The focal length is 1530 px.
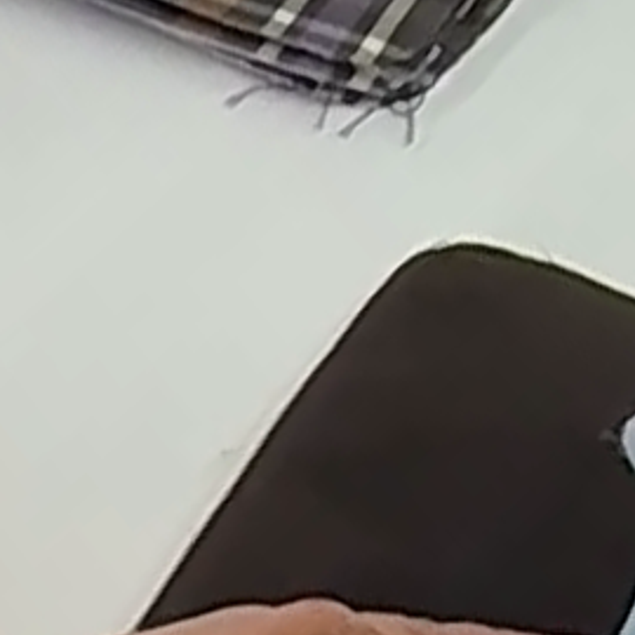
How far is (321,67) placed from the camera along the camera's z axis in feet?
1.349

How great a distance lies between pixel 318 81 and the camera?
0.409 metres

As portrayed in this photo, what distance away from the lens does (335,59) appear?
412mm

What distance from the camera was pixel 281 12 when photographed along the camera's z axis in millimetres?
422

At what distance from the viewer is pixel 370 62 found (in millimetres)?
414

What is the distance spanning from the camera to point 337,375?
0.347 m

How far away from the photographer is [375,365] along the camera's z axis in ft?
1.122
